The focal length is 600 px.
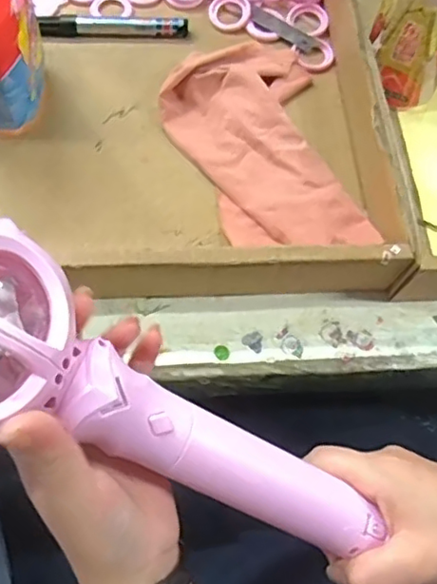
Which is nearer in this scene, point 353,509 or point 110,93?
point 353,509

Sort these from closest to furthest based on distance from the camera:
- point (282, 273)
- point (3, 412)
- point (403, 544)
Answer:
point (3, 412) → point (403, 544) → point (282, 273)

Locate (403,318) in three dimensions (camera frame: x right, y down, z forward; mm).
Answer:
(135, 19, 448)

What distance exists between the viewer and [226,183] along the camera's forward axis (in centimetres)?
46.5

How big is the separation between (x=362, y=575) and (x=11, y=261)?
0.235m

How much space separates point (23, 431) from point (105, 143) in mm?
306

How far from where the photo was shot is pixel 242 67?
0.489 meters

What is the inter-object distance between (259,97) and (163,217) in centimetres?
12.5

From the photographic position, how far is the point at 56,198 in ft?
1.490

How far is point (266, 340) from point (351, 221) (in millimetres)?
115

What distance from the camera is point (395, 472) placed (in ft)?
1.073

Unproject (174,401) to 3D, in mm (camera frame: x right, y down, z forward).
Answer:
(-22, 54, 296)

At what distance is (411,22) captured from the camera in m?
0.448

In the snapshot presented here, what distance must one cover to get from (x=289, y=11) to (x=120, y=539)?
47.4cm

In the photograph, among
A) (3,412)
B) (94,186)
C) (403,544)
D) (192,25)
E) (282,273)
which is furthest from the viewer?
(192,25)

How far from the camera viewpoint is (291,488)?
12.33 inches

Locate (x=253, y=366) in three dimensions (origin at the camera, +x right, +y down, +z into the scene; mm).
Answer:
(24, 52, 422)

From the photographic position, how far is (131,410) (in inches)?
10.58

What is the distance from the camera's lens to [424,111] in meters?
0.515

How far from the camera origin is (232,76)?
1.585 ft

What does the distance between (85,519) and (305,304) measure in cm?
24.1

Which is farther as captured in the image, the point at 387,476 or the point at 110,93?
the point at 110,93

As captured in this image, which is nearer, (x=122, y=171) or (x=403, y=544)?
(x=403, y=544)
